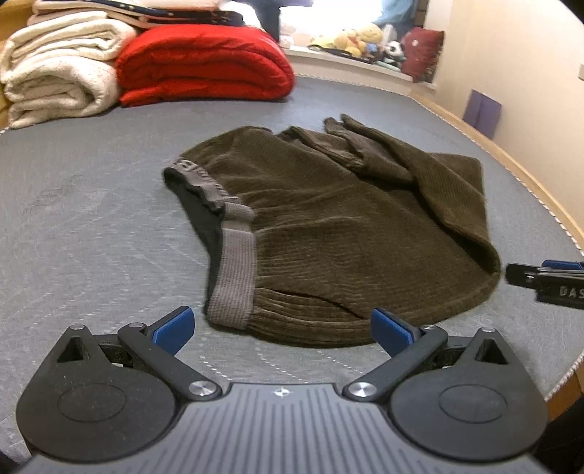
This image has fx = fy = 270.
Input: What's the depth of point (114, 261) in this frame?
Output: Around 0.27 m.
Input: What's the depth of point (222, 412) in this frame?
Output: Around 0.05 m.
Input: What's the depth of point (499, 103) in this frame?
Output: Around 1.09 m.
Input: What's the depth of point (53, 295) in this frame?
Output: Around 0.21 m.
Input: What's the depth of point (414, 275) in this frame?
Output: Around 0.30 m.
Input: What's the depth of point (84, 122) in this frame?
Output: Around 0.59 m.
Input: Determine the distance from point (84, 122) to point (499, 103).
Output: About 2.00 m, straight-line.
